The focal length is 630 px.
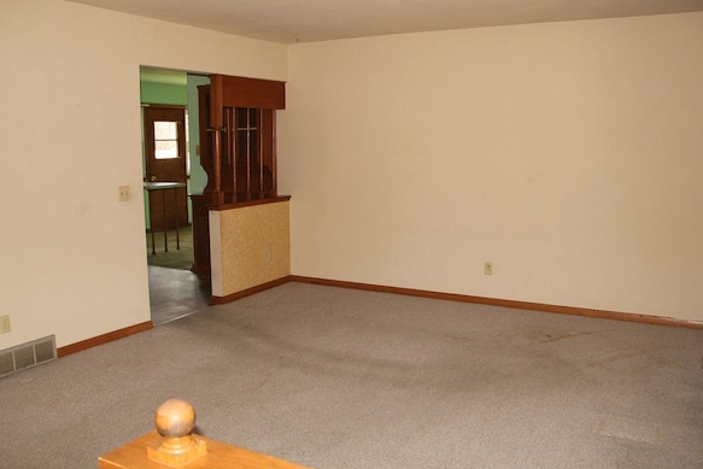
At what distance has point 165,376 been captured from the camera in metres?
3.93

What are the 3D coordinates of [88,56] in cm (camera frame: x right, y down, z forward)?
(-179, -121, 433)

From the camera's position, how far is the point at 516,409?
341cm

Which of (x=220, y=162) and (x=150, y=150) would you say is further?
(x=150, y=150)

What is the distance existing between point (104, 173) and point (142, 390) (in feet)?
5.42

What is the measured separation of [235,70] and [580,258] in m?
3.38

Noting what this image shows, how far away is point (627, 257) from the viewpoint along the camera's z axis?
4947 mm

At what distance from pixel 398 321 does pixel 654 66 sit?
2.75m

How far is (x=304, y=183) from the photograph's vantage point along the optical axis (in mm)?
6323

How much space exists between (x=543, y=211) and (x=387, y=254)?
152 cm

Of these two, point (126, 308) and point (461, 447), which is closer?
point (461, 447)

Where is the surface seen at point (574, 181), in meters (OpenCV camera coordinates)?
(1.81, -0.43, 5.07)

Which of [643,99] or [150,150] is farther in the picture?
[150,150]

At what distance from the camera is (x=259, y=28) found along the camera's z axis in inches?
205

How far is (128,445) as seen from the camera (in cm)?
124

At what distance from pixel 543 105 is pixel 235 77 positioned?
268 centimetres

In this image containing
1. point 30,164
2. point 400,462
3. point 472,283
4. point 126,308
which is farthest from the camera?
point 472,283

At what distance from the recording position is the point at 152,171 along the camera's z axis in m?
9.34

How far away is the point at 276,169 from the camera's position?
21.1ft

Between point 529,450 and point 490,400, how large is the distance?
57 cm

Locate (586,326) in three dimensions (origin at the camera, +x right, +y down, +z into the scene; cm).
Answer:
(183, 72, 487)

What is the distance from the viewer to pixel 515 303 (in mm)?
5428

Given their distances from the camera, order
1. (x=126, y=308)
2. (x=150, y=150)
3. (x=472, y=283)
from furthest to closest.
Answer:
1. (x=150, y=150)
2. (x=472, y=283)
3. (x=126, y=308)
